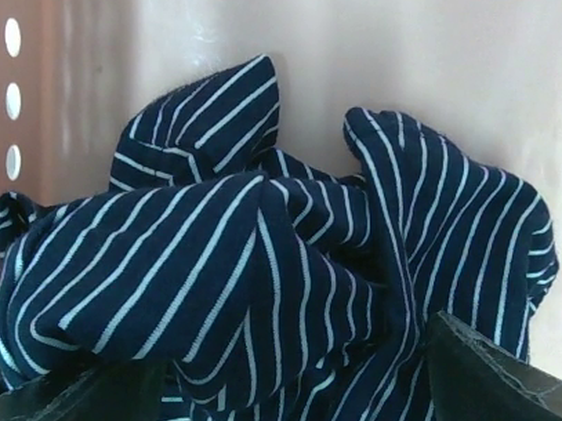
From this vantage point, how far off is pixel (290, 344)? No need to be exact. around 12 cm
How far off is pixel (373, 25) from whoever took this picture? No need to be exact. around 17 cm
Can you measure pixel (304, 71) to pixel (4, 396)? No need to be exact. around 12 cm
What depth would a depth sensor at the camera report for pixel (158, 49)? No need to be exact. around 17 cm
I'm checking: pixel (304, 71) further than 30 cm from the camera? no
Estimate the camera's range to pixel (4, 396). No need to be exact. around 9 cm
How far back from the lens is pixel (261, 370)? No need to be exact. around 12 cm
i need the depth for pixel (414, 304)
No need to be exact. around 14 cm
